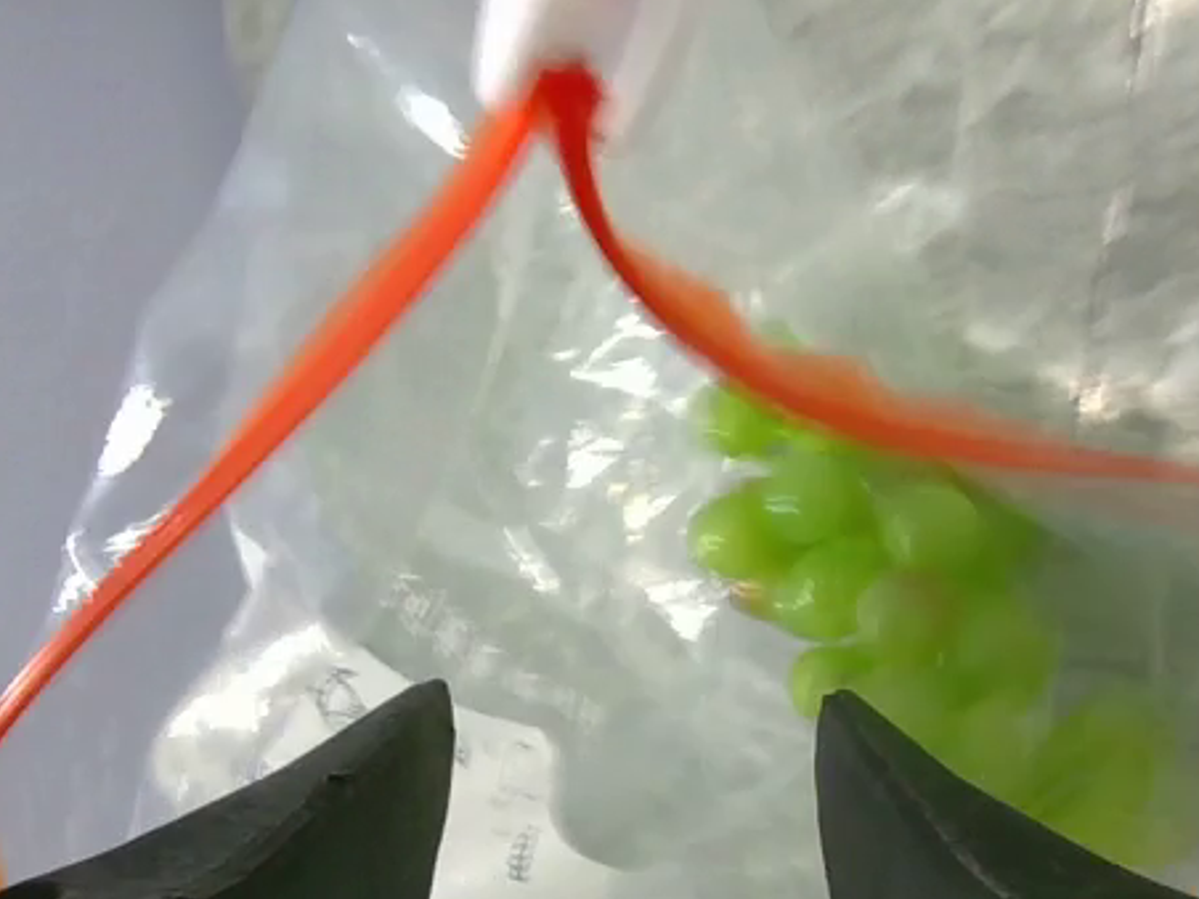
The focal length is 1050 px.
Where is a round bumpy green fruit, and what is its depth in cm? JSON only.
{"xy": [813, 603], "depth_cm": 18.4}
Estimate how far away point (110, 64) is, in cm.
53.1
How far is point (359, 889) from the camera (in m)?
0.106
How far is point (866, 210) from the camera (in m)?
0.229
